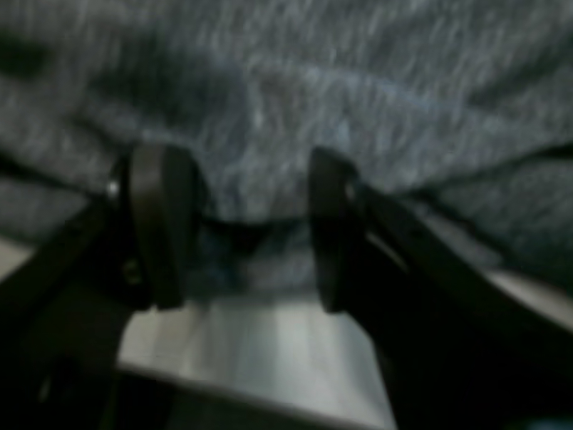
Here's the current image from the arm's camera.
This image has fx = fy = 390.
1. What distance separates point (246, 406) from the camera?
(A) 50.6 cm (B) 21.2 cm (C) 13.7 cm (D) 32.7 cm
C
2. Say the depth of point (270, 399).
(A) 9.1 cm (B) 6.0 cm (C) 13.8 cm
C
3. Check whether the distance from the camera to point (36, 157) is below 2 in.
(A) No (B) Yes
A
